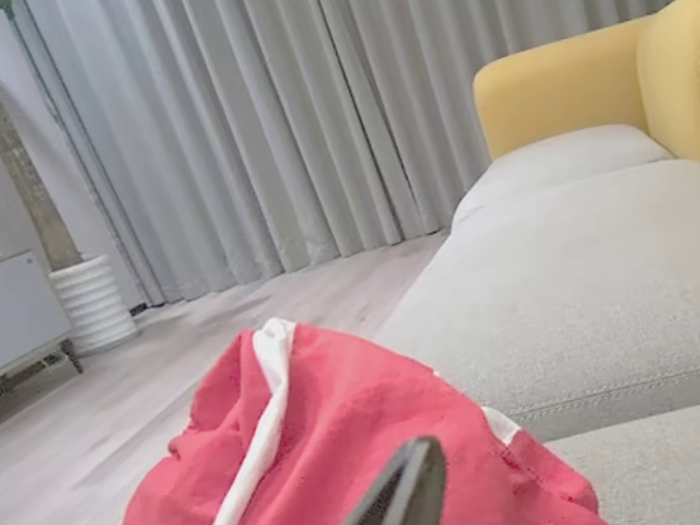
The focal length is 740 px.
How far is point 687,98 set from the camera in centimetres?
155.0

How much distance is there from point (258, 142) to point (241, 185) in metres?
0.225

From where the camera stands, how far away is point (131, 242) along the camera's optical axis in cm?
416.1

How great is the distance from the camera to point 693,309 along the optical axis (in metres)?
0.594

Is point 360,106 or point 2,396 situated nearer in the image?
point 2,396

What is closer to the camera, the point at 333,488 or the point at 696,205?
the point at 333,488

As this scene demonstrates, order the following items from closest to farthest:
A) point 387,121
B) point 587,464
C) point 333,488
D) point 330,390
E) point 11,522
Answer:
point 333,488 → point 330,390 → point 587,464 → point 11,522 → point 387,121

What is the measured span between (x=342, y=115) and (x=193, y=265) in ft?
3.499

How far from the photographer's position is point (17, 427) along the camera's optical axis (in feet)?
8.717

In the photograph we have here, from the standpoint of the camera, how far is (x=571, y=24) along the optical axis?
3387mm

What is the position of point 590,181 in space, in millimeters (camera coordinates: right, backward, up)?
(440, -1379, 162)

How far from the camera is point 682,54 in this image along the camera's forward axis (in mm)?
1568

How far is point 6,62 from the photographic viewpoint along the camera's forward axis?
3972 mm

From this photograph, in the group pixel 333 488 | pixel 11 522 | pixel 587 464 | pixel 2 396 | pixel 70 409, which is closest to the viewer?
pixel 333 488

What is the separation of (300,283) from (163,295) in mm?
938

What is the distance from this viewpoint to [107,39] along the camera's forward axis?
3.976 meters

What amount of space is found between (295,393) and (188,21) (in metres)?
3.795

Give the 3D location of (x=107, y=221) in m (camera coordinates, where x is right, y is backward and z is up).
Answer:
(-1.118, -4.179, 0.166)

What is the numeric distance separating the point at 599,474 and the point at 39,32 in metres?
4.110

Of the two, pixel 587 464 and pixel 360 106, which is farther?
pixel 360 106

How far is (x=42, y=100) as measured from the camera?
4.116m

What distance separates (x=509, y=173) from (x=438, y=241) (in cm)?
134.2

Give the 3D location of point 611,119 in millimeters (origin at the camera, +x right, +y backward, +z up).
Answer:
(904, -2607, 522)
